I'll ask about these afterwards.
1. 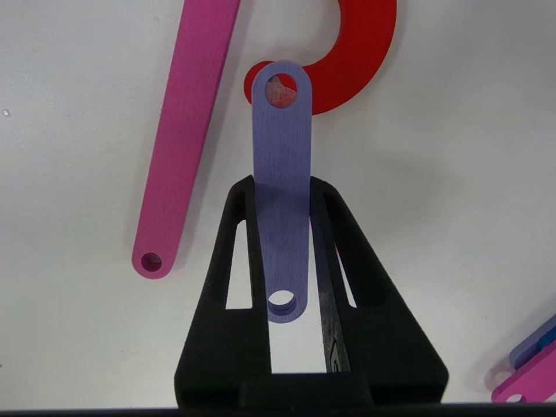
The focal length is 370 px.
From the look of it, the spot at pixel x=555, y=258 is 17.2 centimetres from the camera.
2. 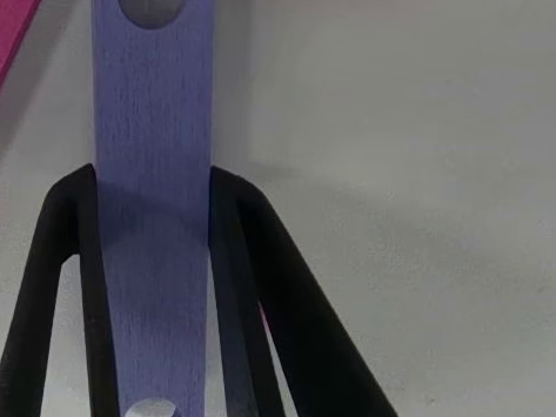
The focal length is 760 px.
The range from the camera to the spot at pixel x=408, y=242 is 14.1 centimetres.
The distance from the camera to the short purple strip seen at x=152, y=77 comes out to 10.9 centimetres.
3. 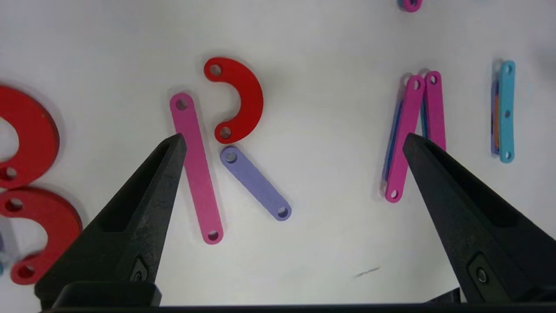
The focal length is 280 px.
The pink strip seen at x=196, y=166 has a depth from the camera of 22.8 centimetres.
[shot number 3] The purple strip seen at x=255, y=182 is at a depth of 24.7 centimetres.
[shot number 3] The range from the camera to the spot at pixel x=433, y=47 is 28.7 centimetres.
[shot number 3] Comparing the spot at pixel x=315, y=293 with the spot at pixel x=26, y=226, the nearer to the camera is the spot at pixel x=26, y=226.
